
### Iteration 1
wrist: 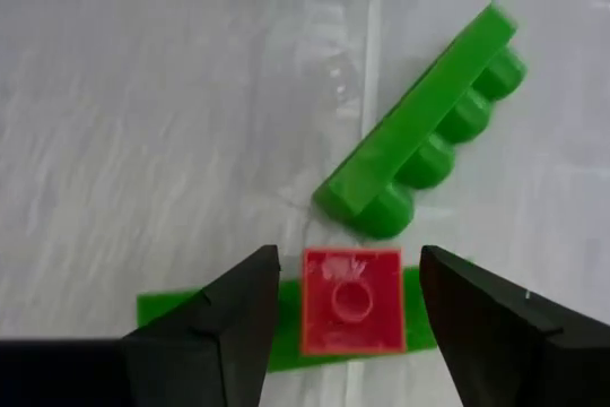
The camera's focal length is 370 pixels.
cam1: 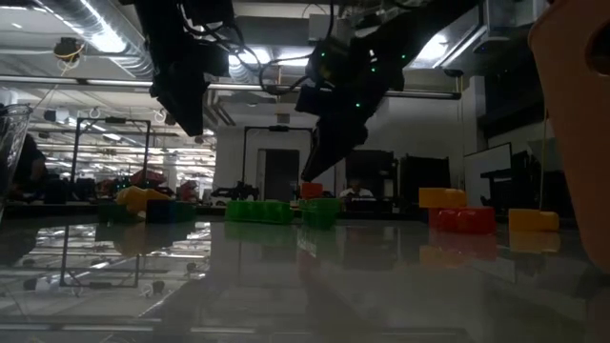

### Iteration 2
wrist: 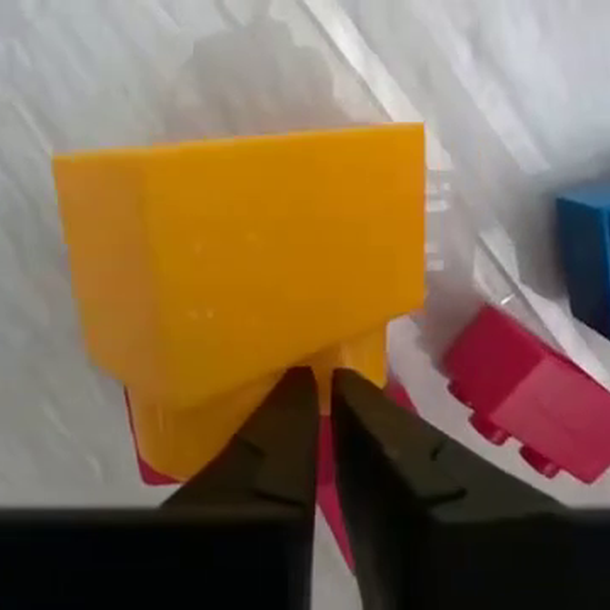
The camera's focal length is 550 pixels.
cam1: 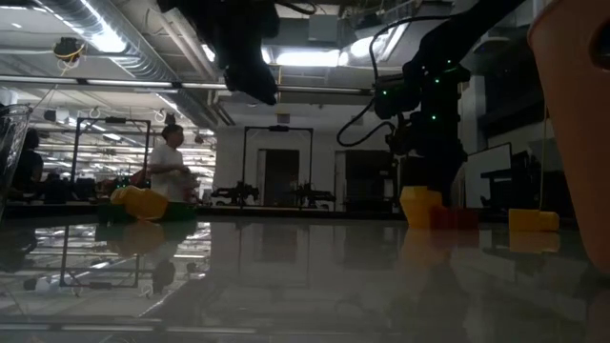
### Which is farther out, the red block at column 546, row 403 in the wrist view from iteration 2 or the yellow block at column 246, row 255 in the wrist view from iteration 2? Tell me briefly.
The red block is further.


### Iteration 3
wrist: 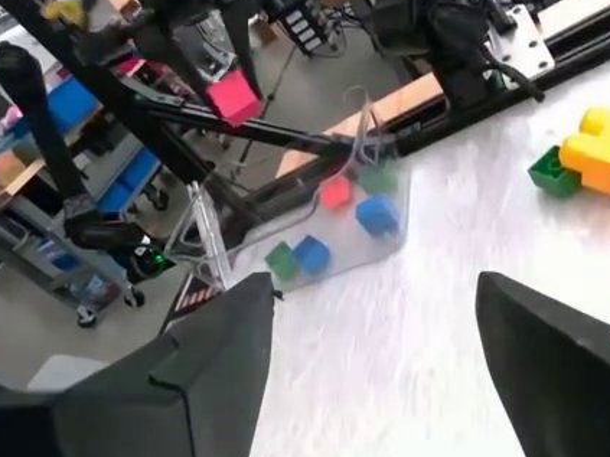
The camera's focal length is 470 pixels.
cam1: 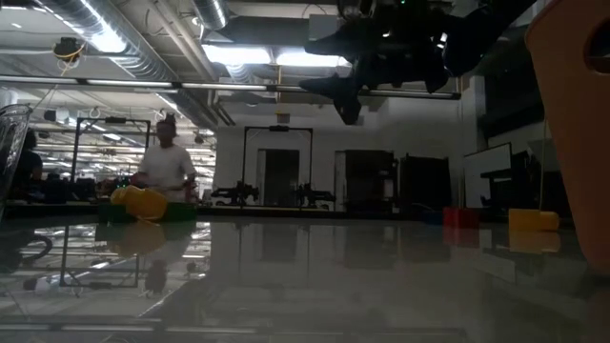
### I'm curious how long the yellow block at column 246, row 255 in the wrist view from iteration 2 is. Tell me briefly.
It comes to about 6.8 centimeters.

